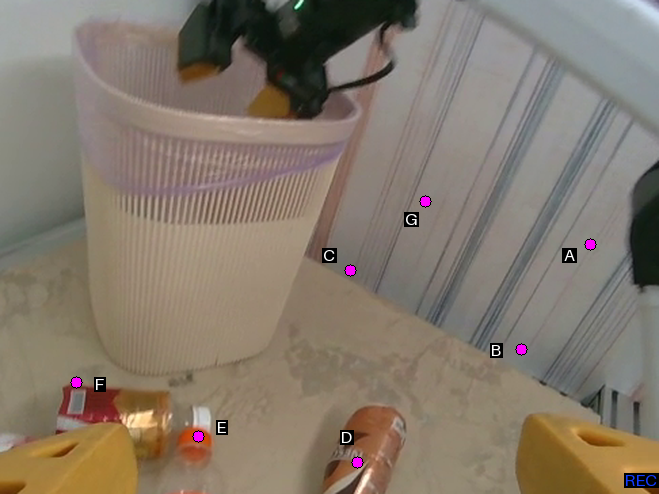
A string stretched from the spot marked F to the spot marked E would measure 6 inches.
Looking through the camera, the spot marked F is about 20 inches away.
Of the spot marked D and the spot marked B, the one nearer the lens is the spot marked D.
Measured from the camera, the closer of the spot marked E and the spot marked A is the spot marked E.
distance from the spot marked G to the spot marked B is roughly 10 inches
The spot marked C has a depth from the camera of 35 inches.
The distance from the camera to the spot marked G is 31 inches.
